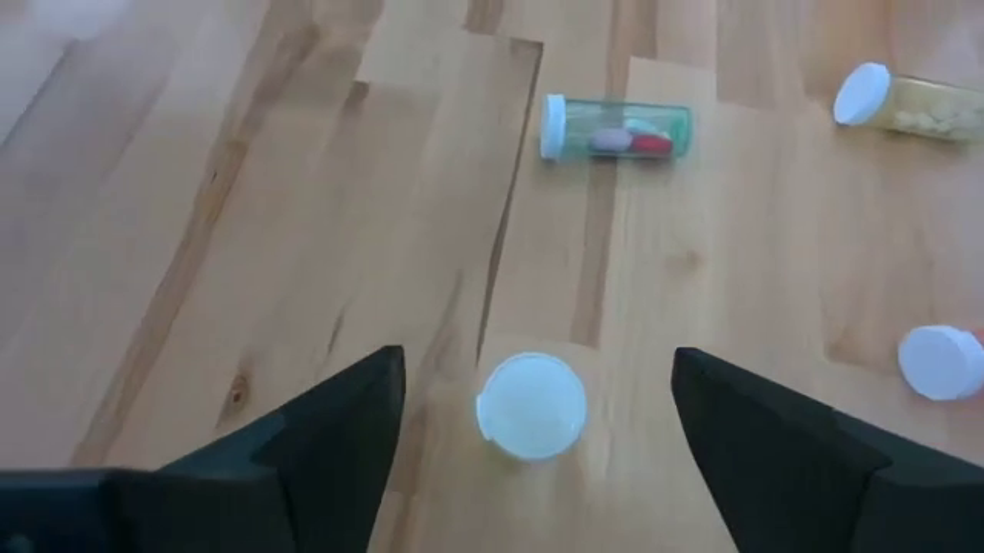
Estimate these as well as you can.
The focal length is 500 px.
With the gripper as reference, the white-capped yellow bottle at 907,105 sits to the right.
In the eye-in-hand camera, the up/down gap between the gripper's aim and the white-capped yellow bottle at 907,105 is 2.1 in up.
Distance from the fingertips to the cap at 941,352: 6.4 in.
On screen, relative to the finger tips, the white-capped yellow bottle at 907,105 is higher.
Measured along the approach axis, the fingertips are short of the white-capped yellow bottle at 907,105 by 5.6 in.
